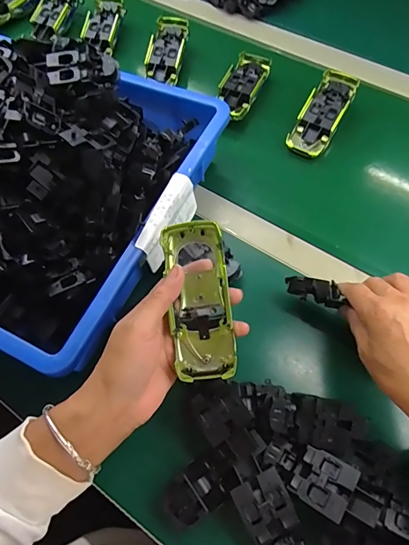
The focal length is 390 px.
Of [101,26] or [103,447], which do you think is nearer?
[103,447]

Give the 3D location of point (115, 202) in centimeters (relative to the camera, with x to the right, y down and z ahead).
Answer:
(-9.1, -7.1, 39.9)

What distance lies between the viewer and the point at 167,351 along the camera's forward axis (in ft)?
1.120

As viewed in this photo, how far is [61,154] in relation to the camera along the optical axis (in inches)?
16.95

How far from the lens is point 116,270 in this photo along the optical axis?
1.232 ft

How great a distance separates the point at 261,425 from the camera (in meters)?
0.360

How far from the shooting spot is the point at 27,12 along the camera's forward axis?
704 millimetres

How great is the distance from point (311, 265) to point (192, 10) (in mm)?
559

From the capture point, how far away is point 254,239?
0.485 metres

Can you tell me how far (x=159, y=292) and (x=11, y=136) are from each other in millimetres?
247

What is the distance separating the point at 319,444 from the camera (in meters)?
0.350

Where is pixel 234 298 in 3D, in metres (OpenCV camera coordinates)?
(0.026, 0.023, 0.349)

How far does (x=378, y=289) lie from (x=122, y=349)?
0.229 metres

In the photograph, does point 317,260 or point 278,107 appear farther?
point 278,107

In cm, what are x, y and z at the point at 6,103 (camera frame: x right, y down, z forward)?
(-21.2, -18.1, 42.1)

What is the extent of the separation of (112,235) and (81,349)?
0.121 metres

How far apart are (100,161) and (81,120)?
0.066 metres

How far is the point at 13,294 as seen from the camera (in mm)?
427

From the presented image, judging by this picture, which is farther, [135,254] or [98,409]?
[135,254]

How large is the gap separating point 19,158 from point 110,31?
37.6 cm

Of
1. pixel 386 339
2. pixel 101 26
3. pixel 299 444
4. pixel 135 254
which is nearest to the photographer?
pixel 386 339

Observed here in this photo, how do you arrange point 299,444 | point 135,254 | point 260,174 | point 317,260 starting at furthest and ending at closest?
point 260,174, point 317,260, point 135,254, point 299,444

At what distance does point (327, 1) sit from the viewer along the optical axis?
724mm
